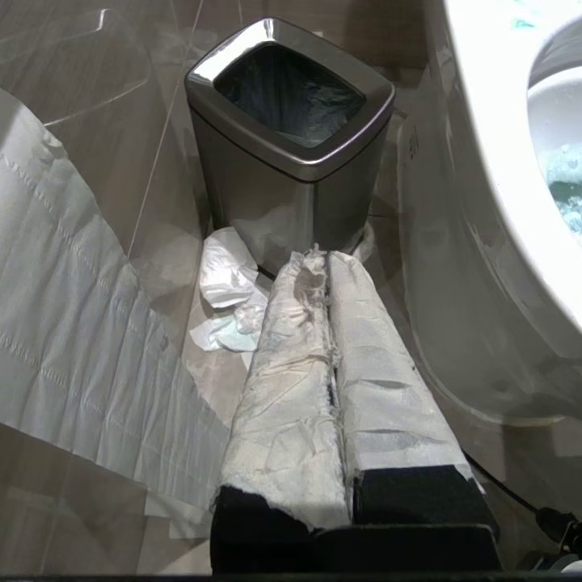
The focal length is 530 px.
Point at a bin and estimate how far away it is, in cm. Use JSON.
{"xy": [289, 103], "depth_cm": 73.9}
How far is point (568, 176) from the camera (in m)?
0.633
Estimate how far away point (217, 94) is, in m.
0.637
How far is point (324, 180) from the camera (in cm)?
60.9
